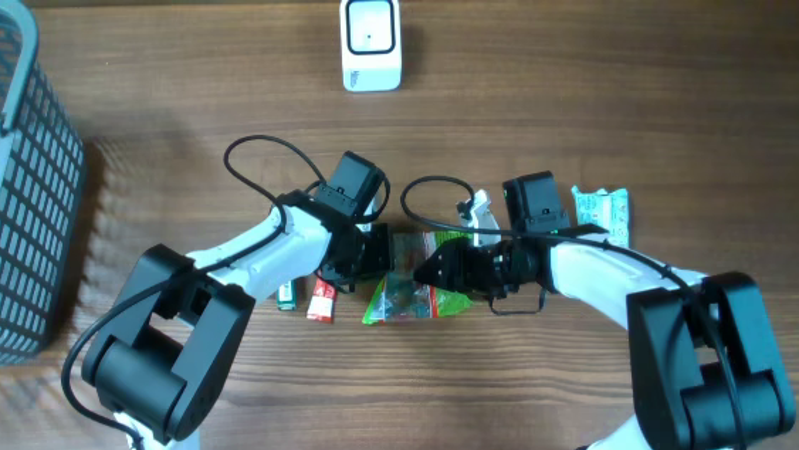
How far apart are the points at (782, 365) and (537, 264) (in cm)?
26.3
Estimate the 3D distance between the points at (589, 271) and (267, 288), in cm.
29.7
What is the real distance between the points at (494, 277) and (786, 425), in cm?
37.9
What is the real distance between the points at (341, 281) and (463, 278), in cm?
15.8
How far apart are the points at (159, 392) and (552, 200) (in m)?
0.485
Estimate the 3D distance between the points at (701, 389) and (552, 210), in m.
0.317
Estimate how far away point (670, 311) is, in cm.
46.9
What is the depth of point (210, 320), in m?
0.471
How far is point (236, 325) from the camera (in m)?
0.468
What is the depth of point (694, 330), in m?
0.505
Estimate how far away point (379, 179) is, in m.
0.753
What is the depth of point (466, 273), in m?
0.803
